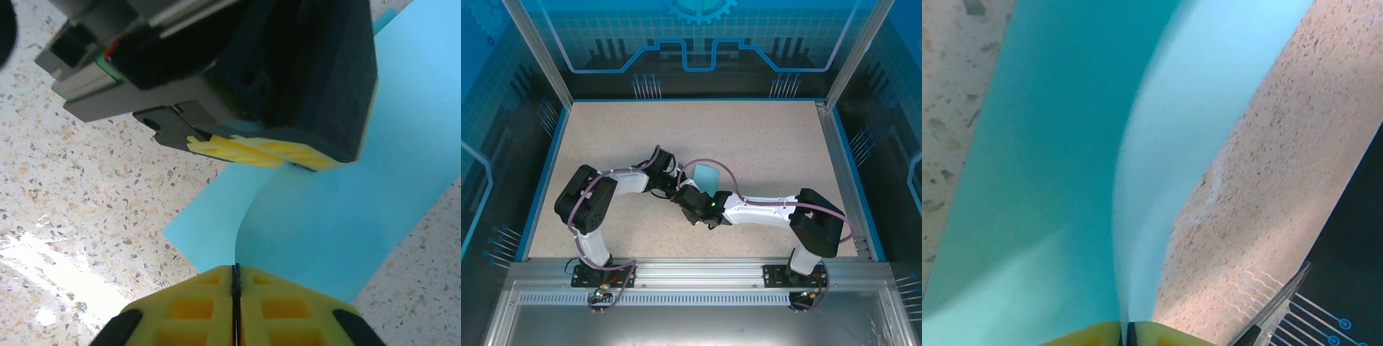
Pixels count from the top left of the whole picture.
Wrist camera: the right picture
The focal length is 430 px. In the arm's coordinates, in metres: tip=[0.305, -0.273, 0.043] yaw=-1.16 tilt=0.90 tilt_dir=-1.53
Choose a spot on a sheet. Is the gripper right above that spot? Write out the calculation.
Sheet: at (1067, 141)
Spot straight below the gripper: (1032, 261)
Gap right in the image ≈ 0.016 m
Gap up in the image ≈ 0.030 m
Image right, in the arm's axes = (cos(yaw), sin(yaw)) = (cos(-1.16), sin(-1.16)) = (0.399, -0.917)
Image up, in the arm's axes = (-sin(yaw), cos(yaw)) = (0.917, 0.399)
Move = gap right * image right + gap up * image up = 0.016 * (0.399, -0.917) + 0.030 * (0.917, 0.399) = (0.034, -0.003) m
Target = tip + move = (0.305, -0.273) + (0.034, -0.003) = (0.339, -0.276) m
Length of the move = sqrt(0.034^2 + (-0.003)^2) = 0.034 m
Lined up (within 0.02 m)? 0.034 >= 0.02, so no
